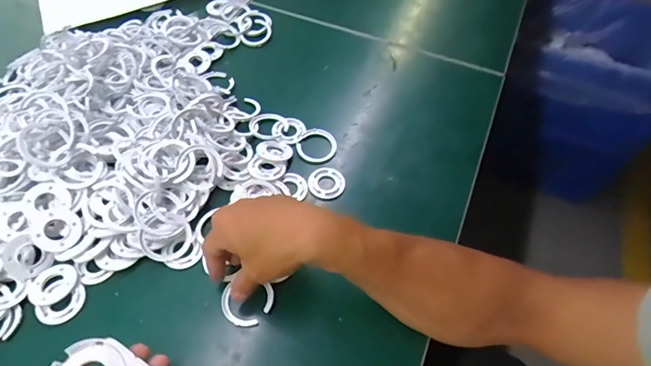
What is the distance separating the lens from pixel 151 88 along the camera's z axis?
0.514 metres

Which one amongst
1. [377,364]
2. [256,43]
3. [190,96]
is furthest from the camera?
[256,43]

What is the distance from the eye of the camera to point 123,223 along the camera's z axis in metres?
0.407

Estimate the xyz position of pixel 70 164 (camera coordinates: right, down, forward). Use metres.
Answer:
(-0.279, -0.020, 0.430)

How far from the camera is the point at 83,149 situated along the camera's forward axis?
0.436 m

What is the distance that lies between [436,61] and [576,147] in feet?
3.048

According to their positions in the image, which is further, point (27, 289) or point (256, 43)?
point (256, 43)

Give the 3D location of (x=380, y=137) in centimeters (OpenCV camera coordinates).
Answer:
(7.2, -6.1, 52.1)

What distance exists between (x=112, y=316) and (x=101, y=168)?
6.27 inches

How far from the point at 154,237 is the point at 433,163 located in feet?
1.142

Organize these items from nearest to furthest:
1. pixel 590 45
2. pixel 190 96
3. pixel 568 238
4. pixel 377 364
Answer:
1. pixel 377 364
2. pixel 190 96
3. pixel 590 45
4. pixel 568 238

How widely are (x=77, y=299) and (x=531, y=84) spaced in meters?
1.167

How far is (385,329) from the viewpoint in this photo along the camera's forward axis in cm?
38.2

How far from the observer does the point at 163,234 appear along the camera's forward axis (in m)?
0.407

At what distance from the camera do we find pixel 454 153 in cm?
52.3

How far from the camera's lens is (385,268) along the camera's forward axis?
0.311 m

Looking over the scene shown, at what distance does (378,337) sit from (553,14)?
4.707 feet

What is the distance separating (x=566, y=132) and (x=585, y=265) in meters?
0.789

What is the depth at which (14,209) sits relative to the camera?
0.407 m

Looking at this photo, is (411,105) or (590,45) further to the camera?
(590,45)

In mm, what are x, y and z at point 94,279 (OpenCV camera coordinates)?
(-236, 99, 402)

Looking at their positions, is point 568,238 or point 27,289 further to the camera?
point 568,238

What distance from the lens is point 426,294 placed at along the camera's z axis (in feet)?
1.086
